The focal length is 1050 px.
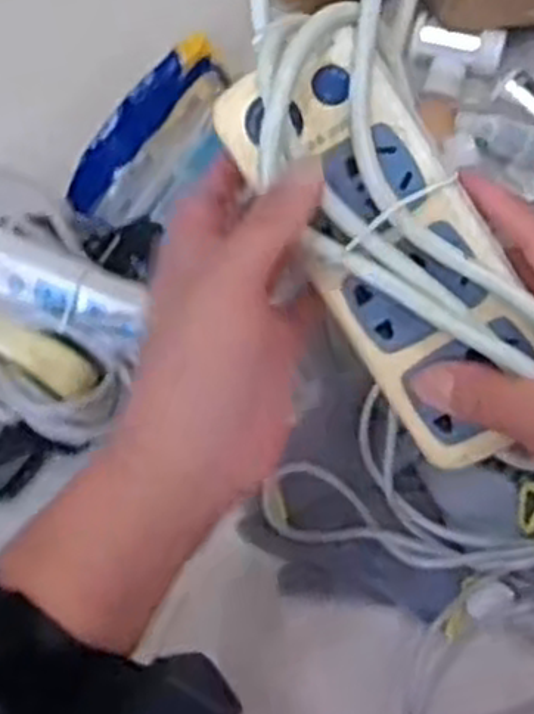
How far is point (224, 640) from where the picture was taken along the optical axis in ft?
2.879

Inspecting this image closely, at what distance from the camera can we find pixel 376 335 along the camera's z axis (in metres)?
0.413

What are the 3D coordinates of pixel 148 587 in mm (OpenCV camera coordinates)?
(-39, 76, 367)

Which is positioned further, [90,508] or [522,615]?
[522,615]

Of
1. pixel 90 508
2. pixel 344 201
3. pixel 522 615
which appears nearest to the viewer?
pixel 90 508

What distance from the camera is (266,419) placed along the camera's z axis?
0.380 meters

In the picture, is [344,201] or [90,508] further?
[344,201]

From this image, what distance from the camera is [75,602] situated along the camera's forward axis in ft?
1.158

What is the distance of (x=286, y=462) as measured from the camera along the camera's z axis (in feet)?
2.972

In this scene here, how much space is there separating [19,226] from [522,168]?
493mm

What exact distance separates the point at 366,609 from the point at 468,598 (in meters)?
0.089

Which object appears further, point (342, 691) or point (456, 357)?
point (342, 691)

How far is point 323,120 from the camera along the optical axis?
0.393m

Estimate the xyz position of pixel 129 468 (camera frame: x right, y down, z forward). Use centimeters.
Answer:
(-4.5, 3.6, 35.9)

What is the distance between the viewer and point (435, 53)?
1071mm

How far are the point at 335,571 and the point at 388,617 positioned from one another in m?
0.069

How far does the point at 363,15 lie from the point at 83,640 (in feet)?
0.782

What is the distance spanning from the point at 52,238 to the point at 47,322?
0.067 meters

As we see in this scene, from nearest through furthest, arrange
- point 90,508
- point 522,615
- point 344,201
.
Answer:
point 90,508, point 344,201, point 522,615

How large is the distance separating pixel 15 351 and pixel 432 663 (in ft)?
1.379

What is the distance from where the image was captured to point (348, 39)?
0.385 m

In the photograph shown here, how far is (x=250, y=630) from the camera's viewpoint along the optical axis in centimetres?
88.3

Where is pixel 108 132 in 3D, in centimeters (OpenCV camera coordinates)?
(-15.2, -21.7, 101.0)
